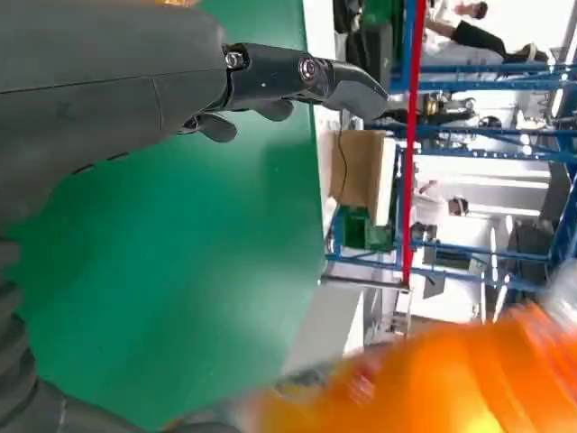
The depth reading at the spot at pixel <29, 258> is 0.294 m.
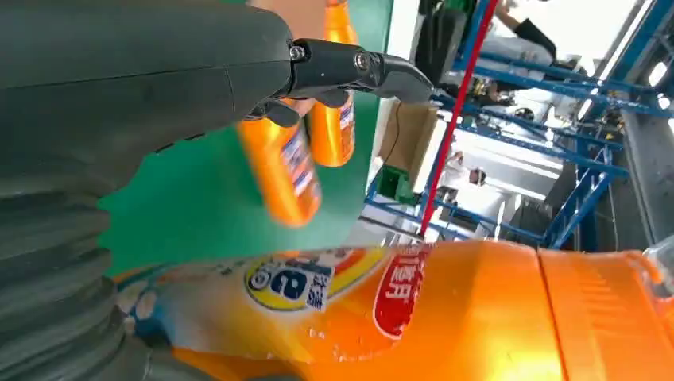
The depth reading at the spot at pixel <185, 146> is 0.348 m.
